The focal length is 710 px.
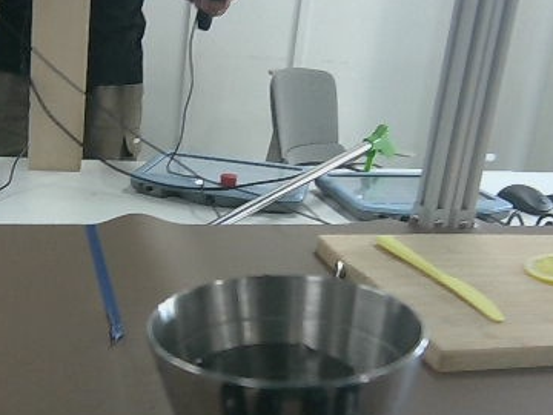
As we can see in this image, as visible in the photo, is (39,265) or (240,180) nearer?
(39,265)

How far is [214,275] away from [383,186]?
74.8cm

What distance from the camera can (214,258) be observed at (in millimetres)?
661

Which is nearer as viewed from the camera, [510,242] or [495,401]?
[495,401]

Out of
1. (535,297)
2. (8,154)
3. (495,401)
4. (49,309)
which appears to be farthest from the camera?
(8,154)

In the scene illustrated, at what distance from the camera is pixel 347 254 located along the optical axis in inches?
26.31

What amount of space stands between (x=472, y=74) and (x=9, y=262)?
0.501 metres

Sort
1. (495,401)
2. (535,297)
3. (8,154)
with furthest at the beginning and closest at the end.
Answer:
(8,154) > (535,297) > (495,401)

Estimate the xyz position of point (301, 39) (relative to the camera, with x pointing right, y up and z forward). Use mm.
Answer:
(97, 647, 2747)

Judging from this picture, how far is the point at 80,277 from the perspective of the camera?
0.587 meters

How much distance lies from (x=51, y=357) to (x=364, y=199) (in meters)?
0.824

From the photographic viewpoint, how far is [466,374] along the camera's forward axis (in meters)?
0.507

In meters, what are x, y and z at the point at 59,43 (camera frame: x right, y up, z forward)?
(-0.372, 0.280, 1.198)

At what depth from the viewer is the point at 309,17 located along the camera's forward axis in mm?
2731

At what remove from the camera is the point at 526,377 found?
0.513m

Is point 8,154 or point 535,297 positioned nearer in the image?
point 535,297

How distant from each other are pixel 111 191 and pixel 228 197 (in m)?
0.200

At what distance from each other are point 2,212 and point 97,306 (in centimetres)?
55.3

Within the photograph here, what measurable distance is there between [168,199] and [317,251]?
52.4 cm

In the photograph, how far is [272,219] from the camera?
1.137 m

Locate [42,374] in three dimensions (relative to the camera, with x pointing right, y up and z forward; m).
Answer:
(-0.146, -0.104, 0.440)

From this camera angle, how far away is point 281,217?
115.4cm

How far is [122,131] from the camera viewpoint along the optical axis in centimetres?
166.4
